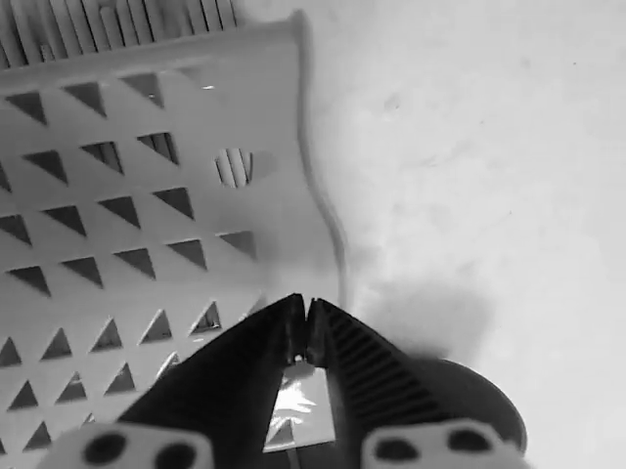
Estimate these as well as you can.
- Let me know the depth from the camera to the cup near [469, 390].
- 22.9 centimeters or so.
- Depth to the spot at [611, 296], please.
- Somewhere near 25.8 centimeters.
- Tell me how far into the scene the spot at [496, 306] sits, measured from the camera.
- Around 24.7 centimeters.
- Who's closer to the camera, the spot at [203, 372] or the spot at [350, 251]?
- It looks like the spot at [203, 372] is nearer.
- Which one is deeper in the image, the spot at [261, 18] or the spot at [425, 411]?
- The spot at [261, 18] is deeper.
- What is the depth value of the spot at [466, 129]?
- About 21.4 centimeters from the camera.
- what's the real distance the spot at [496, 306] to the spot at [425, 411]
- About 17.9 centimeters.
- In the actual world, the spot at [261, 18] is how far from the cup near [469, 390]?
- ~20.4 centimeters
